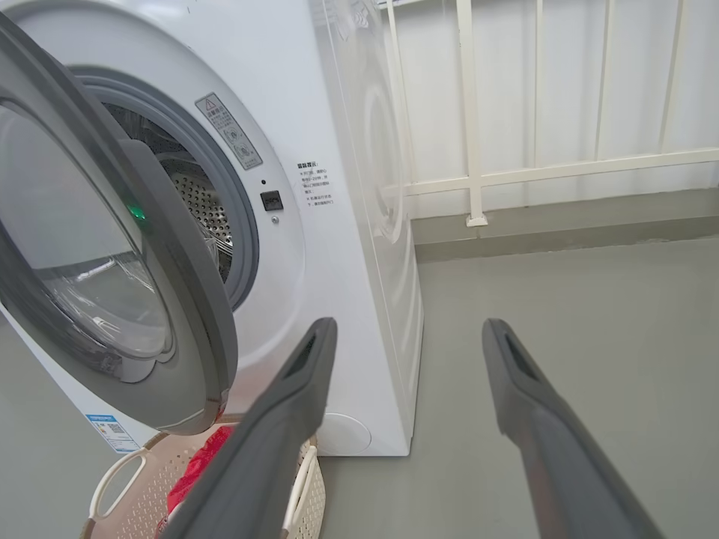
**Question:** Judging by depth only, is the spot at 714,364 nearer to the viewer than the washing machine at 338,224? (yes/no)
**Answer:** No

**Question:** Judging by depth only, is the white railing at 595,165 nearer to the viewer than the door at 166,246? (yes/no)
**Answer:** No

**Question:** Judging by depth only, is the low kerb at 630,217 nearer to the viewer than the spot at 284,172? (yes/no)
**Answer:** No

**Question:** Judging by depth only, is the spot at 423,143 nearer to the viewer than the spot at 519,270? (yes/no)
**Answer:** No

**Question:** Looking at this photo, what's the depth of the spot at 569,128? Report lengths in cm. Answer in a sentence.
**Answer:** I'd estimate 126 centimeters.

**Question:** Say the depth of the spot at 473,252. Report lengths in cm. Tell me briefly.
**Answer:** 131 centimeters or so.

